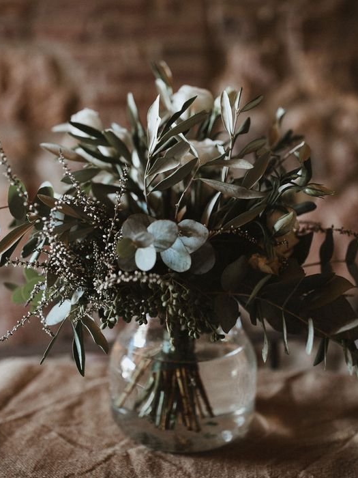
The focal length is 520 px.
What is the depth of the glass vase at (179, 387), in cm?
73.4
